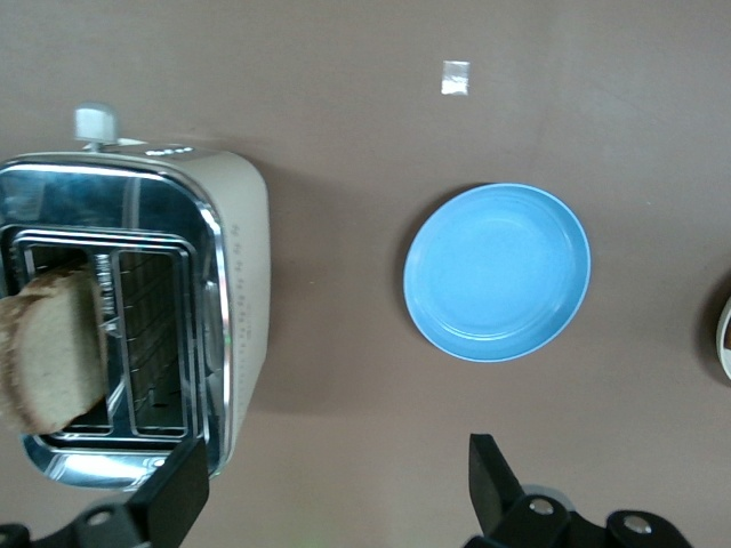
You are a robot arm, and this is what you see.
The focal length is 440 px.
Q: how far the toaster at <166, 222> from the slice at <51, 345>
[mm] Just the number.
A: 106
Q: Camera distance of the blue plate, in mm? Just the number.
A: 480
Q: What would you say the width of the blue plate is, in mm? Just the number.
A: 198
